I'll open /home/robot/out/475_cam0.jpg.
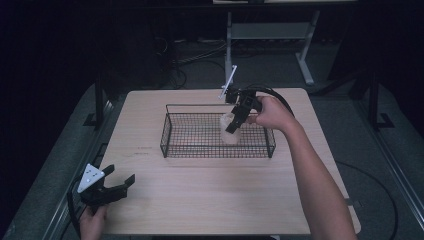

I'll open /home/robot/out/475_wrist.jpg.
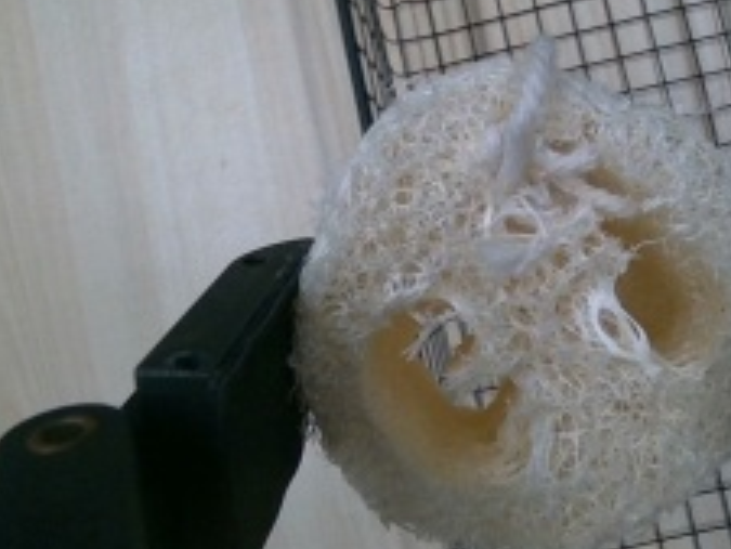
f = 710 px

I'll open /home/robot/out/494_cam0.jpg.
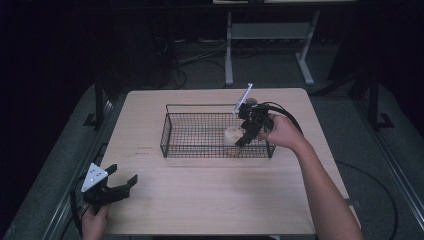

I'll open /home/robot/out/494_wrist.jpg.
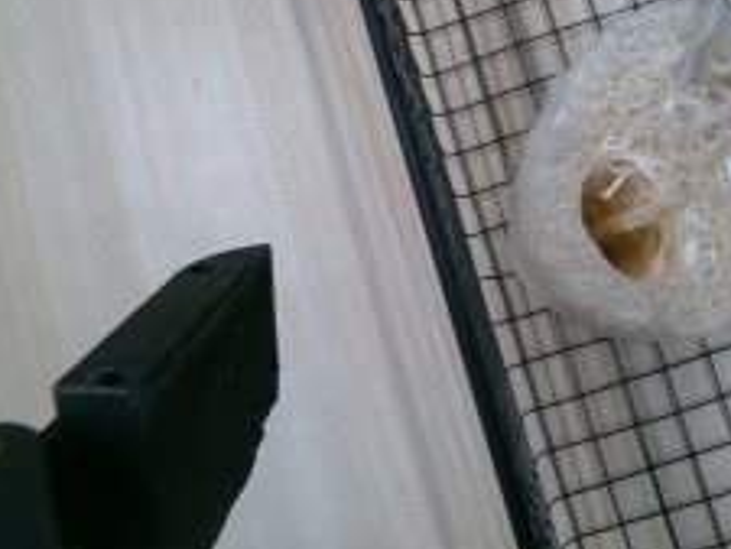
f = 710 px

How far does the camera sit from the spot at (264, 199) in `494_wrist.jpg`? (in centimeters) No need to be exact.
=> 23cm
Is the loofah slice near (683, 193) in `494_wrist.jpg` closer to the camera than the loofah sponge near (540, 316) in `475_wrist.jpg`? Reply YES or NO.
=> NO
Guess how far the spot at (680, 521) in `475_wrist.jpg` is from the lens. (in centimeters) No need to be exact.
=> 24cm
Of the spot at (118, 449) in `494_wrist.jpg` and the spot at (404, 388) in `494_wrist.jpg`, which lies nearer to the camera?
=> the spot at (118, 449) in `494_wrist.jpg`
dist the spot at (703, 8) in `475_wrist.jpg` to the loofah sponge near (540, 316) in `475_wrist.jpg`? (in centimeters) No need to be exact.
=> 22cm
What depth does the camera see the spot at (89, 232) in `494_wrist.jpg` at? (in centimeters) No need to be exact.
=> 24cm
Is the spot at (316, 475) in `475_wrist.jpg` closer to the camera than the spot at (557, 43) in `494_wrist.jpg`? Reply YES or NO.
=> NO
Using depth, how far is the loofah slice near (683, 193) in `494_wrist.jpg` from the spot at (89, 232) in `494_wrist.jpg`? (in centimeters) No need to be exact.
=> 19cm
